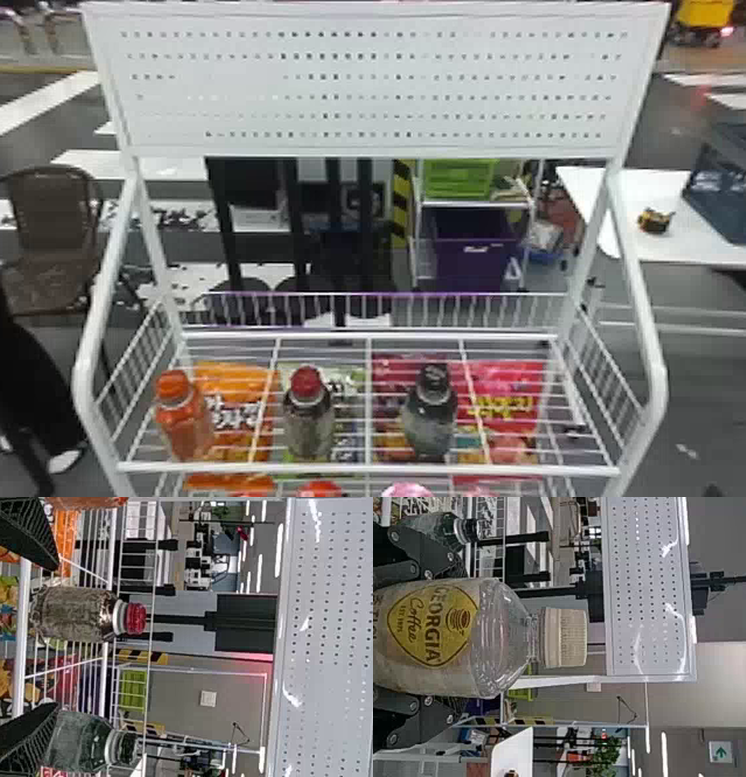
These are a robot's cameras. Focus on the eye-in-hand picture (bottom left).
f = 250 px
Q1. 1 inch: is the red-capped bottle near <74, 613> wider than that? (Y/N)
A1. Y.

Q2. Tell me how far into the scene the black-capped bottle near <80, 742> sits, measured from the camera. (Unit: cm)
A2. Somewhere near 30.1 centimetres.

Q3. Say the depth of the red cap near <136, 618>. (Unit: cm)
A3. I'd estimate 29.3 centimetres.

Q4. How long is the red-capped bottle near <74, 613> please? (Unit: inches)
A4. 5.3 inches or so.

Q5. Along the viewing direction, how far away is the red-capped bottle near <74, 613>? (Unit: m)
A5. Somewhere near 0.283 metres.

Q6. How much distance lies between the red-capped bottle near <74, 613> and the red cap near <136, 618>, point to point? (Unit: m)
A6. Best guess: 0.071 metres.

